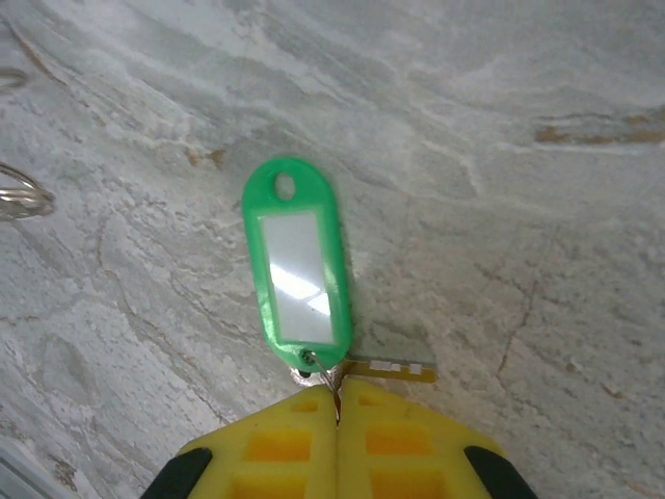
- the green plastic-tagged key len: 4.9cm
